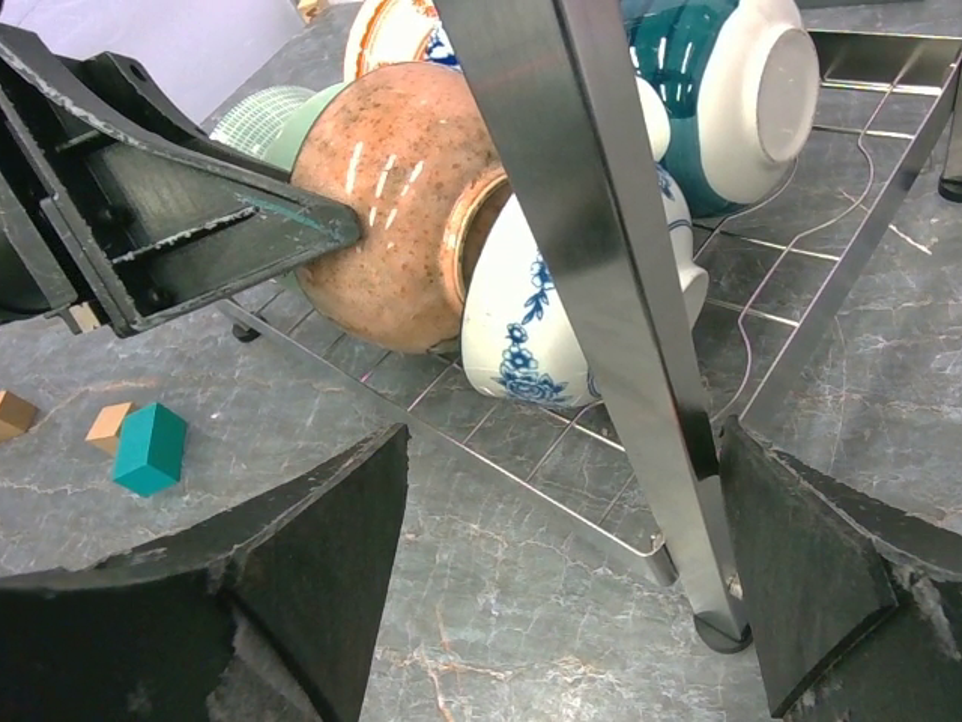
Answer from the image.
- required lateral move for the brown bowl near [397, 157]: left
